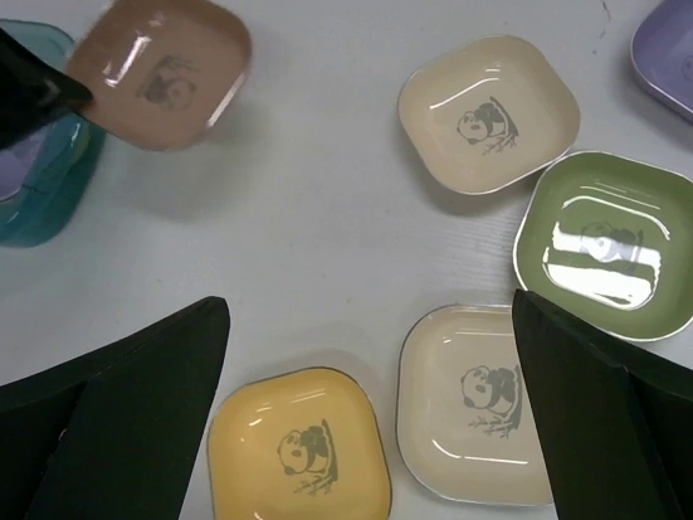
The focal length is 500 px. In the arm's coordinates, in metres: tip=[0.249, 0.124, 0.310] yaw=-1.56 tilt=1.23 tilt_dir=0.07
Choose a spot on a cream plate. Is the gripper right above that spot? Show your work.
Cream plate: at (469, 445)
Going straight down, the gripper lands at: (445, 380)
Error right in the picture ≈ 0.017 m
Error up in the picture ≈ -0.050 m
Picture right, in the arm's axes = (cos(yaw), sin(yaw)) = (cos(-1.56), sin(-1.56)) = (0.011, -1.000)
Picture up, in the arm's axes = (-sin(yaw), cos(yaw)) = (1.000, 0.011)
Move = error right * picture right + error up * picture up = 0.017 * (0.011, -1.000) + (-0.050) * (1.000, 0.011) = (-0.050, -0.018) m
New position = tip + move = (0.249, 0.124) + (-0.050, -0.018) = (0.199, 0.106) m
Length of the move = sqrt((-0.050)^2 + (-0.018)^2) = 0.053 m
Lined up (within 0.02 m)? 0.053 >= 0.02, so no
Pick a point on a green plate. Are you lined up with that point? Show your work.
Green plate: at (618, 239)
Going straight down, the gripper lands at: (445, 380)
Error right in the picture ≈ 0.152 m
Error up in the picture ≈ 0.110 m
Picture right, in the arm's axes = (cos(yaw), sin(yaw)) = (cos(-1.56), sin(-1.56)) = (0.011, -1.000)
Picture up, in the arm's axes = (-sin(yaw), cos(yaw)) = (1.000, 0.011)
Move = error right * picture right + error up * picture up = 0.152 * (0.011, -1.000) + 0.110 * (1.000, 0.011) = (0.112, -0.151) m
New position = tip + move = (0.249, 0.124) + (0.112, -0.151) = (0.361, -0.027) m
Length of the move = sqrt(0.112^2 + (-0.151)^2) = 0.188 m
Lined up (within 0.02 m)? 0.188 >= 0.02, so no
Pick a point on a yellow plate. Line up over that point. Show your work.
Yellow plate: at (297, 457)
Going straight down, the gripper lands at: (445, 380)
Error right in the picture ≈ -0.125 m
Error up in the picture ≈ -0.060 m
Picture right, in the arm's axes = (cos(yaw), sin(yaw)) = (cos(-1.56), sin(-1.56)) = (0.011, -1.000)
Picture up, in the arm's axes = (-sin(yaw), cos(yaw)) = (1.000, 0.011)
Move = error right * picture right + error up * picture up = -0.125 * (0.011, -1.000) + (-0.060) * (1.000, 0.011) = (-0.061, 0.124) m
New position = tip + move = (0.249, 0.124) + (-0.061, 0.124) = (0.188, 0.248) m
Length of the move = sqrt((-0.061)^2 + 0.124^2) = 0.138 m
Lined up before the move (within 0.02 m)? 0.138 >= 0.02, so no
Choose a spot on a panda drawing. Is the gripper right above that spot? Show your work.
Panda drawing: at (492, 390)
Going straight down, the gripper lands at: (445, 380)
Error right in the picture ≈ 0.038 m
Error up in the picture ≈ -0.009 m
Picture right, in the arm's axes = (cos(yaw), sin(yaw)) = (cos(-1.56), sin(-1.56)) = (0.011, -1.000)
Picture up, in the arm's axes = (-sin(yaw), cos(yaw)) = (1.000, 0.011)
Move = error right * picture right + error up * picture up = 0.038 * (0.011, -1.000) + (-0.009) * (1.000, 0.011) = (-0.009, -0.038) m
New position = tip + move = (0.249, 0.124) + (-0.009, -0.038) = (0.240, 0.086) m
Length of the move = sqrt((-0.009)^2 + (-0.038)^2) = 0.039 m
Lined up (within 0.02 m)? 0.039 >= 0.02, so no
